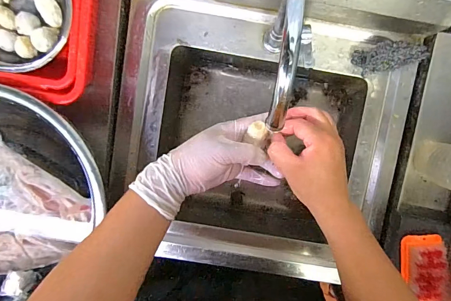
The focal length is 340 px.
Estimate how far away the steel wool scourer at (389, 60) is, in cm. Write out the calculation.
Edges: (353, 67), (425, 45)
Actual span ~ 12.5 cm
Span in pixels = sqrt((425 - 353)**2 + (67 - 45)**2) = 75 px
Depth = focal length * actual span / span in pixels = 340 * 12.5 / 75 = 56.7 cm
